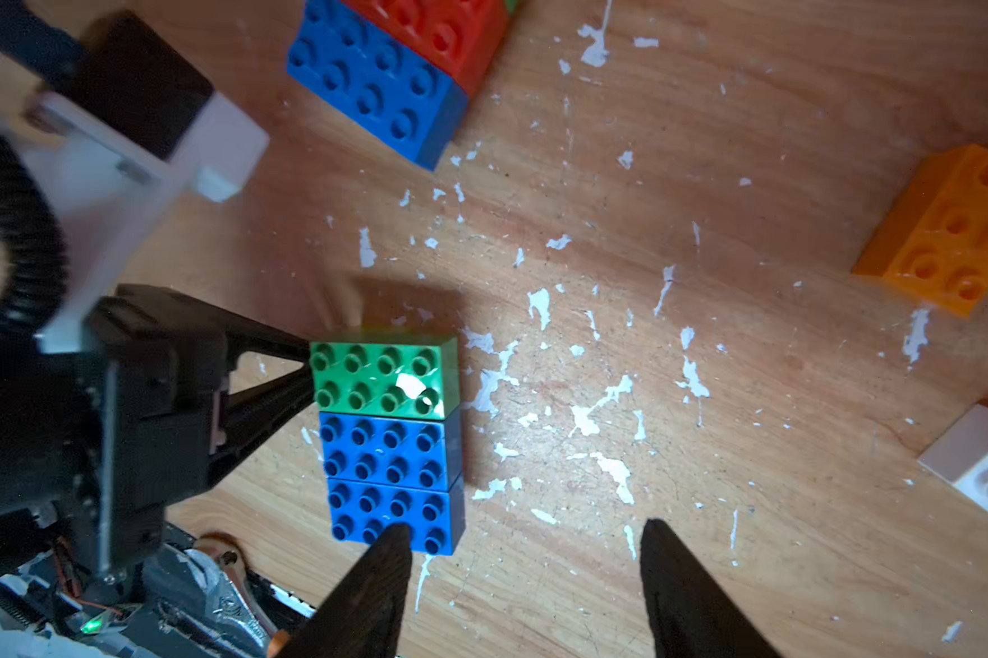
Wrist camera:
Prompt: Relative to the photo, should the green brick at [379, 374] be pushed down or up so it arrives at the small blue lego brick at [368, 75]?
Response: up

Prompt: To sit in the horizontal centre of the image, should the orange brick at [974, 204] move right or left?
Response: left

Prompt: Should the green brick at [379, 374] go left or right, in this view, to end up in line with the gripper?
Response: right

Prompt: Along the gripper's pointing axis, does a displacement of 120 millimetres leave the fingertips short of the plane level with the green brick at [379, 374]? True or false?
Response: False.

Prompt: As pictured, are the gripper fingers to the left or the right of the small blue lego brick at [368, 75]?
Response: right

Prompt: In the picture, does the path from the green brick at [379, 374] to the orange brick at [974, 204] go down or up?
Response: up

